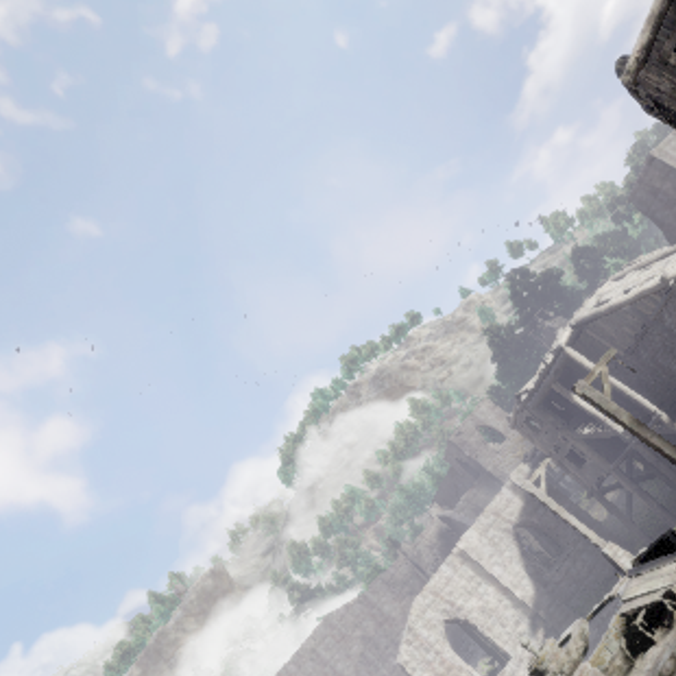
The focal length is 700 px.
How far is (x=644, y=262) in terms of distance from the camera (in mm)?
35749

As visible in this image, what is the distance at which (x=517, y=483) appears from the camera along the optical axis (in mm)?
40719

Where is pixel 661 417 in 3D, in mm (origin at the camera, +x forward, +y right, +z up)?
(31291, 15122, -3653)

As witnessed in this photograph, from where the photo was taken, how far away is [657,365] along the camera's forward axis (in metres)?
32.8

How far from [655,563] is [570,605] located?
78.1 ft

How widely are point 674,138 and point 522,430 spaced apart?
21.3 metres

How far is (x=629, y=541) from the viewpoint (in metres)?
39.1

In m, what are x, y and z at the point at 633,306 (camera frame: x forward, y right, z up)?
(32.32, 14.27, 1.53)

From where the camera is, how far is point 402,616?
57389 mm

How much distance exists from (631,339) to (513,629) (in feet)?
56.3

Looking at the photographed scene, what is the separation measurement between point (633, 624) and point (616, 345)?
67.9ft

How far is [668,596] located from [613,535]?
26.0m

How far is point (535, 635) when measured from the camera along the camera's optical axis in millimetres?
37542

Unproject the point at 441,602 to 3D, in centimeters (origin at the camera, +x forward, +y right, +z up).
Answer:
(3884, 602, -1472)

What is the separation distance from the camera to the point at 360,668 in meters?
56.1

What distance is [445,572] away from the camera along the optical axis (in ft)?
130

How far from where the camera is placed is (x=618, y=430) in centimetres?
3337

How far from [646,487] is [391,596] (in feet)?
82.2
